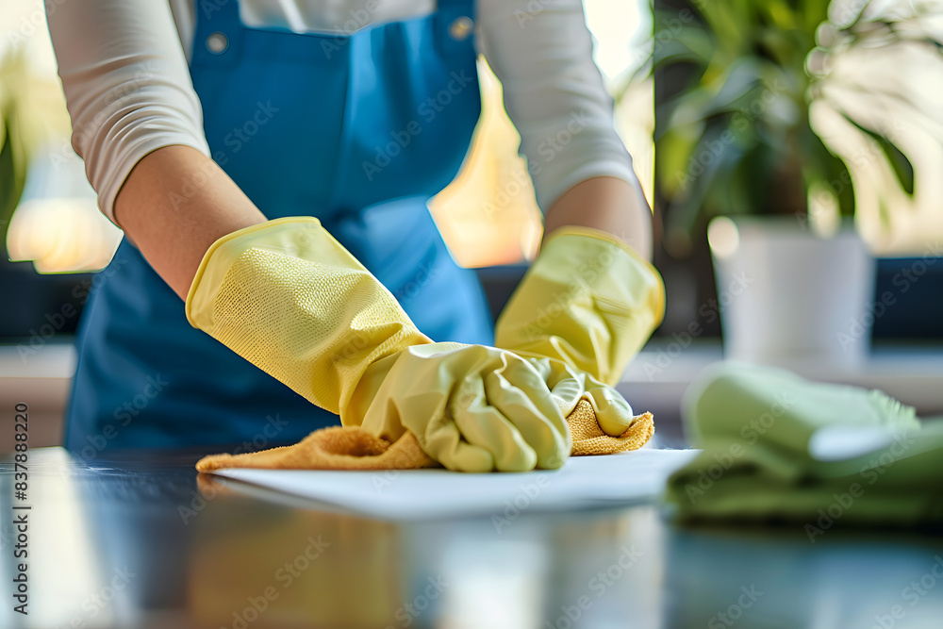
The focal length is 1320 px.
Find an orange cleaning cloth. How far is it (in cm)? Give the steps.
Location: (411, 453)
Opposite edges: (196, 464), (653, 430)
Apparent span = √((653 − 196)² + (464 − 430)²) = 458 px
Real span ≈ 25.7 cm
Depth = focal length × real span / apparent span = 1320 × 25.7 / 458 = 74.1 cm
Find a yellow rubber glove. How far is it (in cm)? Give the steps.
Location: (371, 353)
Opposite edges: (204, 259), (566, 457)
Apparent span = √((566 − 204)² + (457 − 259)²) = 413 px
Real span ≈ 25.4 cm
Depth = focal length × real span / apparent span = 1320 × 25.4 / 413 = 81.2 cm
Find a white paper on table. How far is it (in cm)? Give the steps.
Location: (477, 487)
Opposite edges: (221, 475), (696, 453)
Apparent span = √((696 − 221)² + (475 − 453)²) = 476 px
Real span ≈ 24.4 cm
Depth = focal length × real span / apparent span = 1320 × 24.4 / 476 = 67.7 cm
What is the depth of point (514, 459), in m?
0.71
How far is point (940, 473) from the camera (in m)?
0.57
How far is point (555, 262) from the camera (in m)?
1.00
